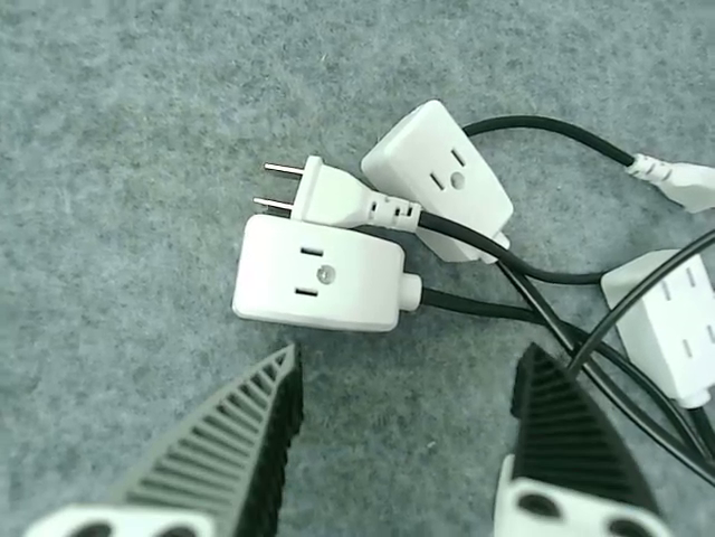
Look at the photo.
between the point at (385, 219) and the point at (579, 113) which is further from camera Answer: The point at (579, 113).
distance from camera to the socket near (322, 274)? I need it in cm. Answer: 15.1 centimetres.
Find the real distance, not the image one, between the socket near (322, 274) and the point at (121, 385). I need it in cm. Answer: 6.6 centimetres.
Using depth, how far is the point at (579, 113) from the point at (532, 114)? I need it in cm. Answer: 2.4 centimetres.
Say whether the point at (121, 385) is located less than 30 centimetres from the camera that shot this. Reply YES or NO. Answer: YES.
